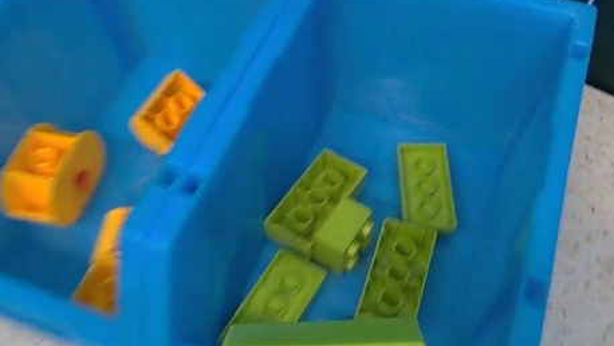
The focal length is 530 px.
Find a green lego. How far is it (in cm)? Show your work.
Position in the image: (394, 283)
Edge pixels: (371, 266), (425, 280)
Size in pixels = sqrt((425 - 371)^2 + (280 - 266)^2) = 56 px
Real size: about 3.2 cm
Depth = focal length * real size / size in pixels = 530 * 3.2 / 56 = 30.3 cm
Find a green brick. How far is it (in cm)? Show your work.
Position in the image: (424, 165)
Edge pixels: (402, 189), (451, 185)
Size in pixels = sqrt((451 - 402)^2 + (189 - 185)^2) = 49 px
Real size: about 3.1 cm
Depth = focal length * real size / size in pixels = 530 * 3.1 / 49 = 33.5 cm
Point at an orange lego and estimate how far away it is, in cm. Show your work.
Position in the image: (158, 120)
Edge pixels: (143, 144), (191, 80)
Size in pixels = sqrt((191 - 143)^2 + (144 - 80)^2) = 80 px
Real size: about 5.4 cm
Depth = focal length * real size / size in pixels = 530 * 5.4 / 80 = 35.8 cm
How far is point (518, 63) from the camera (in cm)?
29.5
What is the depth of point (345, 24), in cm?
31.2
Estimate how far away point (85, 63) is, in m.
0.343
